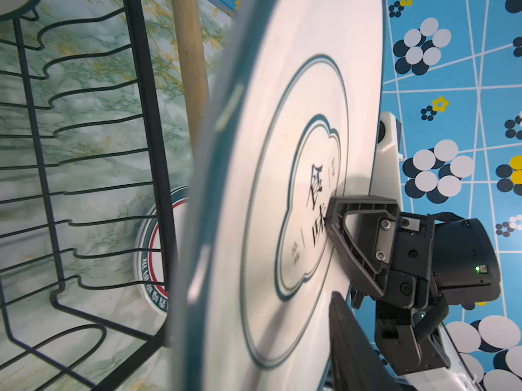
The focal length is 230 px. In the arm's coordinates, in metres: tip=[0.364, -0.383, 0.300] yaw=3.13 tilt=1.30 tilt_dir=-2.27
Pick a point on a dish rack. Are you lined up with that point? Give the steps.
Dish rack: at (153, 340)
Where the gripper would land, going straight down: (289, 305)
Error right in the picture ≈ -0.025 m
Error up in the picture ≈ -0.009 m
Picture right, in the arm's axes = (cos(yaw), sin(yaw)) = (cos(3.13), sin(3.13)) = (-1.000, 0.012)
Picture up, in the arm's axes = (-sin(yaw), cos(yaw)) = (-0.012, -1.000)
Move = error right · picture right + error up · picture up = -0.025 · (-1.000, 0.012) + (-0.009) · (-0.012, -1.000) = (0.025, 0.009) m
New position = tip + move = (0.364, -0.383) + (0.025, 0.009) = (0.389, -0.374) m
Distance to move = √(0.025² + 0.009²) = 0.027 m
Lined up (within 0.02 m)? 0.027 ≥ 0.02, so no
